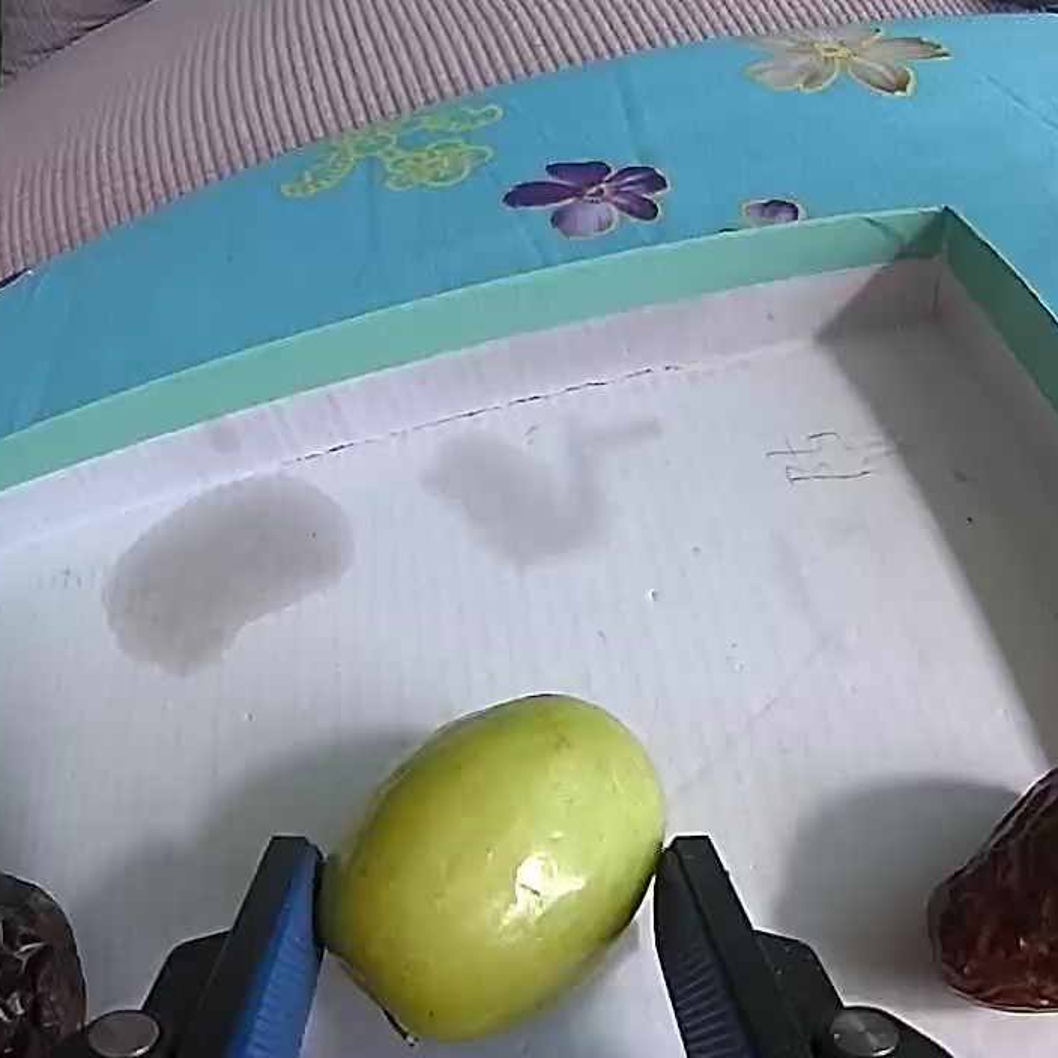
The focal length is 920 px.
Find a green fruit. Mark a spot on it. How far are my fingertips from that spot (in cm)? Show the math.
Where the fingertips would meet: at (487, 879), depth ≈ 12.9 cm
Green fruit: at (505, 849), depth ≈ 10.4 cm
Ahead = object depth - fingertip depth = 10.4 - 12.9 = -2.5 cm
Right of the fingertips ≈ 0.2 cm
Down from the fingertips ≈ -1.1 cm
Straight-line distance = √(ahead² + right² + down²) = √((-2.5)² + 0.2² + (-1.1)²) = 2.7 cm
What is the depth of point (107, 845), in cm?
15.9
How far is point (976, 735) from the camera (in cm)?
13.3
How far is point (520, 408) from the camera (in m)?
0.197
